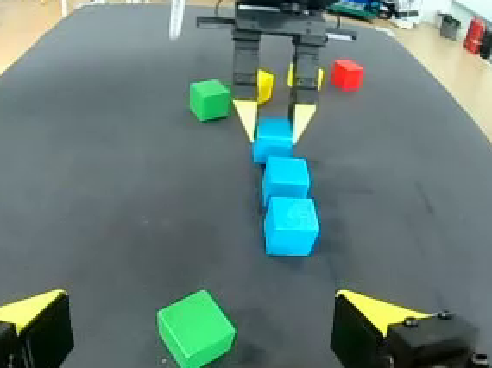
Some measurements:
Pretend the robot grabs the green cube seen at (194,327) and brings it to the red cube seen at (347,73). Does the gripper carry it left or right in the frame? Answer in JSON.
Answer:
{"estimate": "right"}
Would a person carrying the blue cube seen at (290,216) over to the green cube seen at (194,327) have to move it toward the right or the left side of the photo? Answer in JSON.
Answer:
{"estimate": "left"}
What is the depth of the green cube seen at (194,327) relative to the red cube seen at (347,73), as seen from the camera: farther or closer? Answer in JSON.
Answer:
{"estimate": "closer"}
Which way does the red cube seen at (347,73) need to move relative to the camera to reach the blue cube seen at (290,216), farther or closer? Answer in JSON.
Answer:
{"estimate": "closer"}
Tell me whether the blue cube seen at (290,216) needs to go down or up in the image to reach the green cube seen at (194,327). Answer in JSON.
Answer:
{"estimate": "down"}
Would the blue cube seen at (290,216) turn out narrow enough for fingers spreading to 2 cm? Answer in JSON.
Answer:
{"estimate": false}
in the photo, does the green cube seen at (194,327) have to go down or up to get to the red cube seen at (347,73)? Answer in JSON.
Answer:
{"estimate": "up"}
